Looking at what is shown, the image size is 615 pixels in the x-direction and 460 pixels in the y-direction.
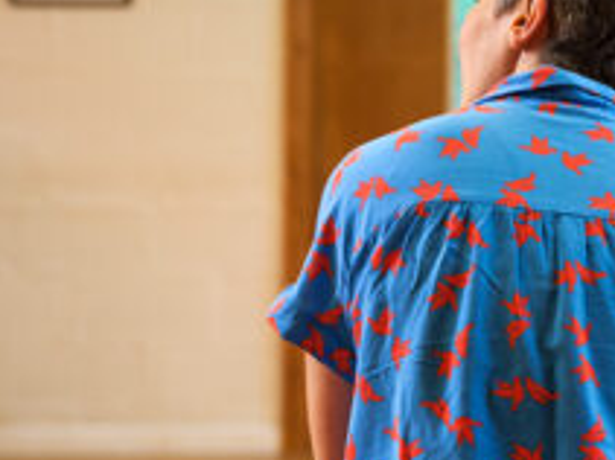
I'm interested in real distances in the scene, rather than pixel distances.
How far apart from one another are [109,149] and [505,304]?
190 inches

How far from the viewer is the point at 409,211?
1.55 m

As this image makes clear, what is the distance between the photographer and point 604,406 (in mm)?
1521

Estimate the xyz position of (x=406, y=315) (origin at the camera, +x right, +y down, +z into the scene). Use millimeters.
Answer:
(79, 69, 1559)

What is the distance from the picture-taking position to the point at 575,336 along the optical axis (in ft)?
4.96

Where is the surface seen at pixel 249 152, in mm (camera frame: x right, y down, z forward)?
(-182, -245, 6243)

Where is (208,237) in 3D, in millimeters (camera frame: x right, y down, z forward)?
(-313, 25, 6261)

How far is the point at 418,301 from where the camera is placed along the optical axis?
1.55 m

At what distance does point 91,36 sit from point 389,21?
3.07 ft

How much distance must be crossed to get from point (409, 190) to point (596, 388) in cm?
22

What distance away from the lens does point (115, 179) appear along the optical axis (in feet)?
20.6

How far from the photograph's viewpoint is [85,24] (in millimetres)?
6249

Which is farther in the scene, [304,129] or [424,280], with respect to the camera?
[304,129]

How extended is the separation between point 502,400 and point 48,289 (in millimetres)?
4868

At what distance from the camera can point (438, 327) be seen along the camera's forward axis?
154 centimetres

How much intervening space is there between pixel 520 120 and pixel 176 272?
15.5 ft

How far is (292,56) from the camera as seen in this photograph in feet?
20.3

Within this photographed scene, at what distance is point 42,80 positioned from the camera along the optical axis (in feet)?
20.6

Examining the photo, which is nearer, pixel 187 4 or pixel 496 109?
pixel 496 109

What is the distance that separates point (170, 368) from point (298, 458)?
1.70ft
